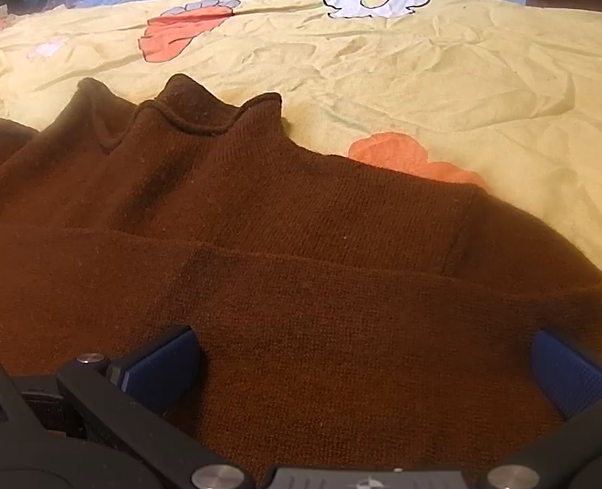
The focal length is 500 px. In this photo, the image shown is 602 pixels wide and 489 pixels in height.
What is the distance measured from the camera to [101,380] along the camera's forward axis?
0.279 feet

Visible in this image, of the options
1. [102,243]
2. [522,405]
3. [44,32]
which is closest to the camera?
[522,405]

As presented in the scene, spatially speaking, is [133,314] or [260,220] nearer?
[133,314]

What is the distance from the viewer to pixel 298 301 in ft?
0.50

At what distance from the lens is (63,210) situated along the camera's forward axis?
8.24 inches

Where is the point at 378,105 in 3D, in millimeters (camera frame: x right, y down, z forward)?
(42, -77, 268)

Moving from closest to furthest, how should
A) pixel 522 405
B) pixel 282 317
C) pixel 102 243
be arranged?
pixel 522 405 → pixel 282 317 → pixel 102 243

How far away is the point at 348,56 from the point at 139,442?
311 millimetres

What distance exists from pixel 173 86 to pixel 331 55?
0.412 ft

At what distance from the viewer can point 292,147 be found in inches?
9.11

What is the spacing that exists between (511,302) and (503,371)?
0.076ft

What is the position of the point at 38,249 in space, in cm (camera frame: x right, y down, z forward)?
(-10.8, 0.4, 18.7)

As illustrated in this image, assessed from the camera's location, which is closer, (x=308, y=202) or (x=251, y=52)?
(x=308, y=202)

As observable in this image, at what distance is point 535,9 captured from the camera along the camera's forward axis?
0.39 metres

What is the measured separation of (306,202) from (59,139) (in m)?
0.16

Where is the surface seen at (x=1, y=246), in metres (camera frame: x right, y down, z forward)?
(-0.131, 0.003, 0.191)

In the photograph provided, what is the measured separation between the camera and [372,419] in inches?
4.80

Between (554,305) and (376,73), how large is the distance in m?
0.21

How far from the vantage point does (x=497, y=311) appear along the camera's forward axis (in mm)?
139

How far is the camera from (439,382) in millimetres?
127

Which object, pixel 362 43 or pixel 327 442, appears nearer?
pixel 327 442

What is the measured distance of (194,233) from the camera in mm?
189

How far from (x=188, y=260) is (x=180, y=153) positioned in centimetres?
7.8
